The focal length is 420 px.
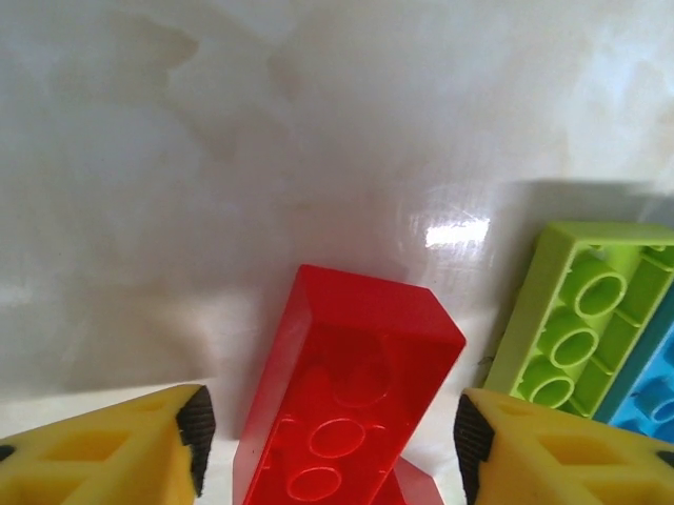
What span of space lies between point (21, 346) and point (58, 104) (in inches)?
2.09

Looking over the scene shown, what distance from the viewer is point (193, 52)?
0.067m

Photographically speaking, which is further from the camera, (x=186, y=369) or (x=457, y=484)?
(x=457, y=484)

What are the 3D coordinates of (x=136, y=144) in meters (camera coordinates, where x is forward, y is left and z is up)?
(0.072, 0.034, 0.020)

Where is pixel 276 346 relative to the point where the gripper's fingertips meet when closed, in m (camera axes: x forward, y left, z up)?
(0.002, 0.013, 0.013)

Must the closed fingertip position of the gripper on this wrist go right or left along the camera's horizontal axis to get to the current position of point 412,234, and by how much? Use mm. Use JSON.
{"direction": "right", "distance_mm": 18}

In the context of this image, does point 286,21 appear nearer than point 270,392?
Yes

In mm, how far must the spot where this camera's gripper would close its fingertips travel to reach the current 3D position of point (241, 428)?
34

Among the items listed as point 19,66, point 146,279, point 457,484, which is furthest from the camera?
point 457,484

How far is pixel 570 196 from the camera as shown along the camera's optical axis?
96 mm

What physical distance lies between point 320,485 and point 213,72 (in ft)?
0.290

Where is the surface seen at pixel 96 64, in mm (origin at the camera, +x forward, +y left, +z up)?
(66, 37, 31)

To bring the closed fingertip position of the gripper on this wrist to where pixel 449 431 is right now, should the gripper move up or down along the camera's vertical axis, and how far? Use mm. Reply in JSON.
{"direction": "down", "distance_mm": 22}

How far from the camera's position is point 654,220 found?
0.104 meters

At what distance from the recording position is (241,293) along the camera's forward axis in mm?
91

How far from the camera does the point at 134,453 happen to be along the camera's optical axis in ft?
0.203

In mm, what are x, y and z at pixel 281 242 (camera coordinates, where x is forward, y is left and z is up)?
(87, 10, 3)

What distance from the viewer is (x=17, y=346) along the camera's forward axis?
3.44 inches

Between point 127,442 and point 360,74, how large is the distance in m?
0.074

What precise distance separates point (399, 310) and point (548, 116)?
51mm

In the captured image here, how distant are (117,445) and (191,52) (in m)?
0.068

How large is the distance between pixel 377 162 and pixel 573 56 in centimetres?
4.3

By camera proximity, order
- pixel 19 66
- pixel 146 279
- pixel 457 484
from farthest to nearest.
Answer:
1. pixel 457 484
2. pixel 146 279
3. pixel 19 66

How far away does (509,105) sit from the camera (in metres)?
0.082

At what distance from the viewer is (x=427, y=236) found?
94 mm

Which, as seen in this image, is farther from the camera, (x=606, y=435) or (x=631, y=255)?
(x=631, y=255)

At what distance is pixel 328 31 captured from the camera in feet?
0.228
